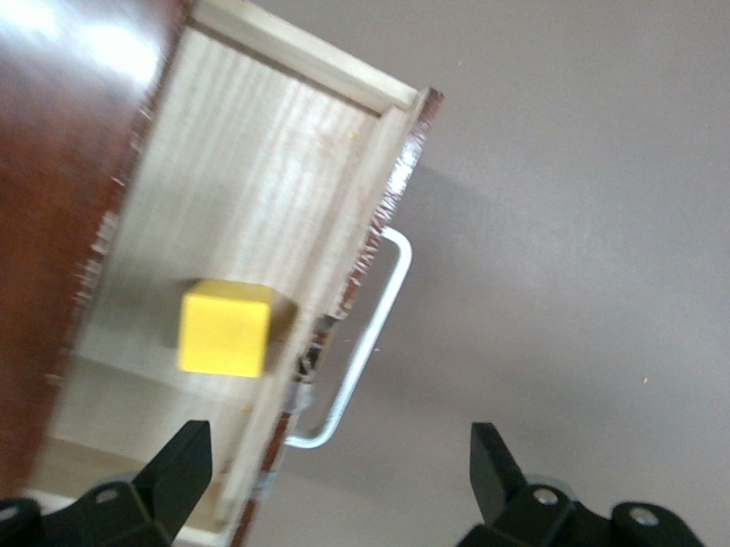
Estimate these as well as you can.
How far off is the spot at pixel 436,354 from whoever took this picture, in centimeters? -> 47.2 centimeters
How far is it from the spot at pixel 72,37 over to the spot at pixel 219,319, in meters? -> 0.155 meters
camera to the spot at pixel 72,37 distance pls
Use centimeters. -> 19.6 centimeters
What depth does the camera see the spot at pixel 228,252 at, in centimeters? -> 30.4 centimeters
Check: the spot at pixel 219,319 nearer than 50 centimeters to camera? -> Yes
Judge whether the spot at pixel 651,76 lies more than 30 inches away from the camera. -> No
